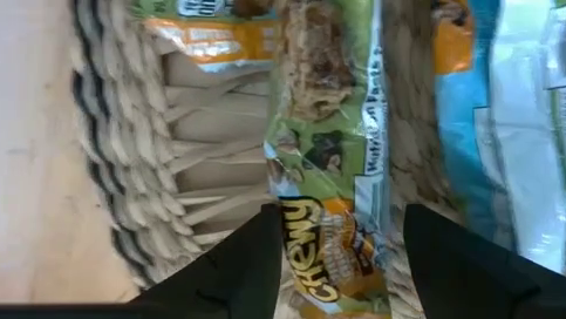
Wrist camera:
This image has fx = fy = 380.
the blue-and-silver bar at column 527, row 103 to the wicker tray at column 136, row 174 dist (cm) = 11.6
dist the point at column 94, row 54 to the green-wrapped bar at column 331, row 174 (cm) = 8.5
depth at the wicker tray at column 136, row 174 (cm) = 12.9
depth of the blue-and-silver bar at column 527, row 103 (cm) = 8.8
